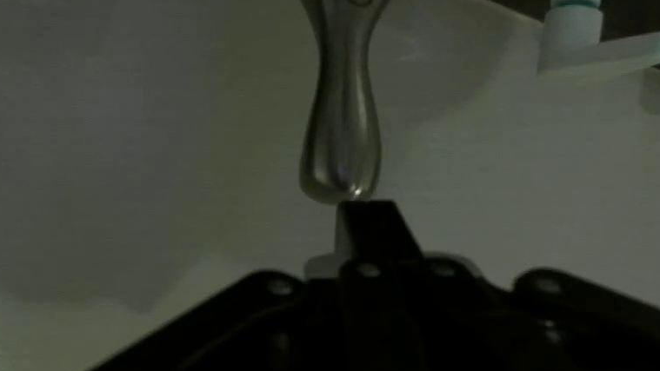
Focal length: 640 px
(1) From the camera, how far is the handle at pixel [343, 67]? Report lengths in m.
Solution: Roughly 0.207 meters
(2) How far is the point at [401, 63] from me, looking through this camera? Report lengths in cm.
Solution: Roughly 36.9 centimeters
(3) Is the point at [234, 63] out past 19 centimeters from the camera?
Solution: Yes
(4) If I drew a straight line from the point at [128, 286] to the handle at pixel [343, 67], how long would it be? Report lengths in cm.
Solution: Roughly 17.9 centimeters
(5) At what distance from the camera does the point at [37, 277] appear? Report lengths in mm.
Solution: Roughly 298 millimeters
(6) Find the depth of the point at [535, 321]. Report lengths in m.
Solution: Roughly 0.107 meters
